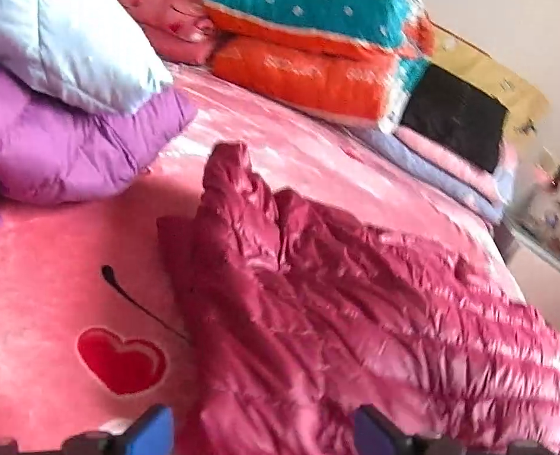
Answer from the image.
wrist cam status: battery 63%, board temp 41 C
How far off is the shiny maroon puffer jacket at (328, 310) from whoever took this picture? 26.5 centimeters
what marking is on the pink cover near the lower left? It has a red heart with a pale outline.
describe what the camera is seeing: A shiny maroon quilted jacket is spread on a pink bed cover, with puffy purple and light blue items on the left and folded textiles stacked at the back.
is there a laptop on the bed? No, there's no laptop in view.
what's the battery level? 63%
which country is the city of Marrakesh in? Marrakesh is in Morocco.
